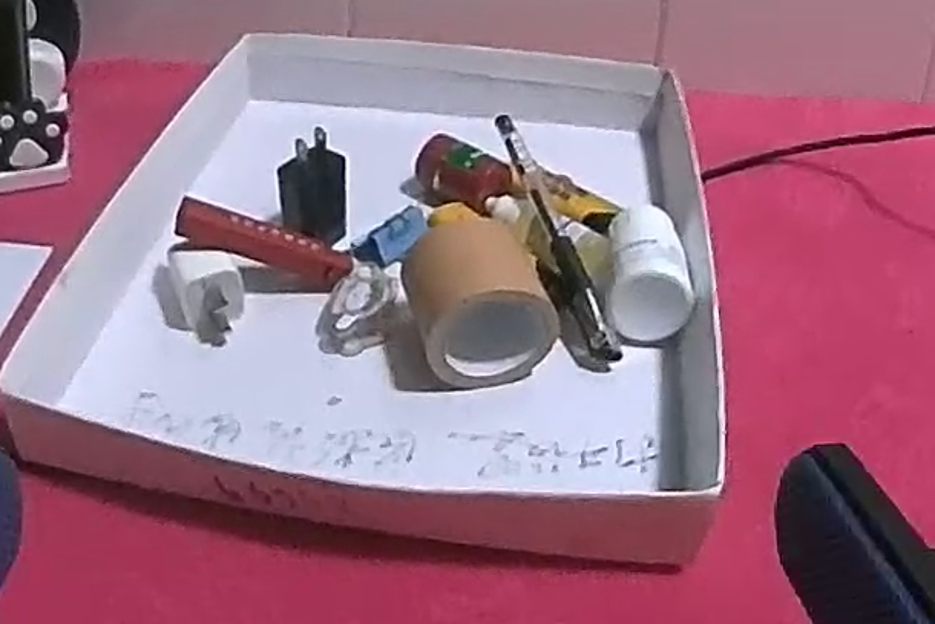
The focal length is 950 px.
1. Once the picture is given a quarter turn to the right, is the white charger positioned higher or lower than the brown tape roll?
higher
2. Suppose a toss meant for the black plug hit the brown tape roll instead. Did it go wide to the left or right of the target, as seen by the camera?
right
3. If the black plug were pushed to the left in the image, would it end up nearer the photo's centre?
no
